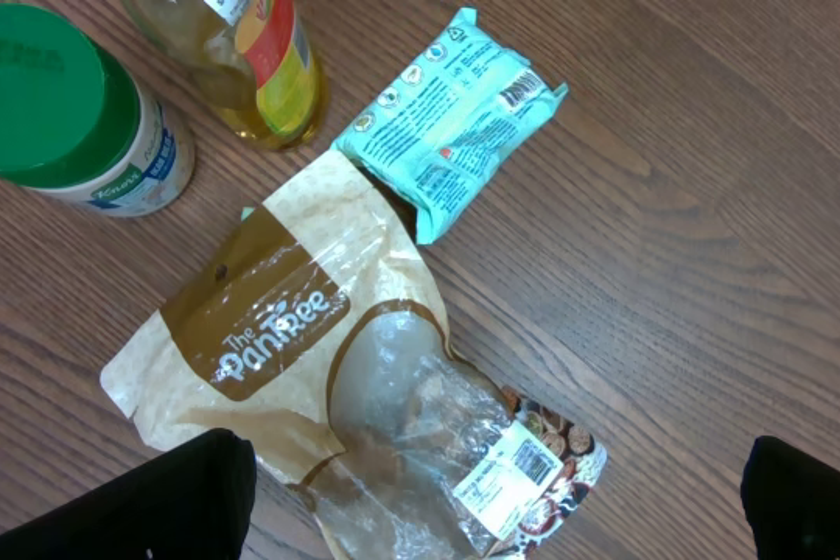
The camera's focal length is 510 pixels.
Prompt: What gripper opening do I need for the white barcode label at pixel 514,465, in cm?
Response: 4.9

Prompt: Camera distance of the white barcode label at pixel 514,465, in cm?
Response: 25.4

